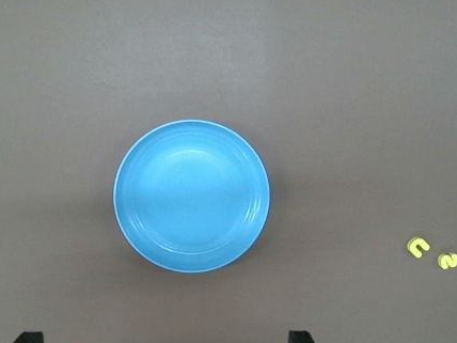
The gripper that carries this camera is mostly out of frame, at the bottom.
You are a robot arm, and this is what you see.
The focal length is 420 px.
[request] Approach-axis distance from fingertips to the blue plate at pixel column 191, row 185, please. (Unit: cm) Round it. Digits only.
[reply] 38
